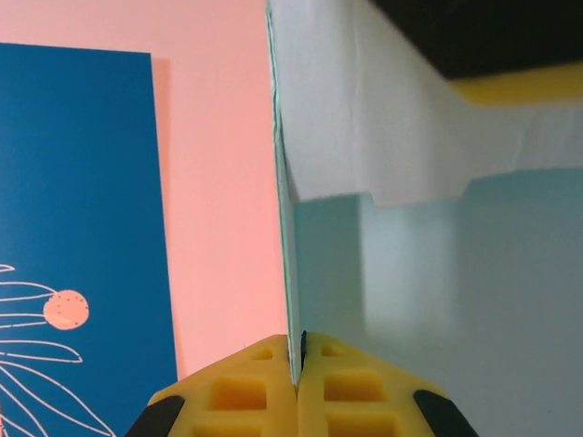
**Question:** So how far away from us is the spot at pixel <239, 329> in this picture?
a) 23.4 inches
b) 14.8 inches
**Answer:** b) 14.8 inches

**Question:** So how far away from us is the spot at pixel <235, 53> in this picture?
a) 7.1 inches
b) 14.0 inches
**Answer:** b) 14.0 inches

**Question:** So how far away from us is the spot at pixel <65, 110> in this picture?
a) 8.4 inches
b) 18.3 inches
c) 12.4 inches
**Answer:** c) 12.4 inches

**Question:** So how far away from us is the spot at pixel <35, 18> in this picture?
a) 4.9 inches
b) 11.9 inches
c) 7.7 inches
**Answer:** b) 11.9 inches

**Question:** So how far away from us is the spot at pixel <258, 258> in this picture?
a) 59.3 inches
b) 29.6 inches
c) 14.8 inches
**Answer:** c) 14.8 inches

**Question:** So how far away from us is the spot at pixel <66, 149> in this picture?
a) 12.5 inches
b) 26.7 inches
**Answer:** a) 12.5 inches

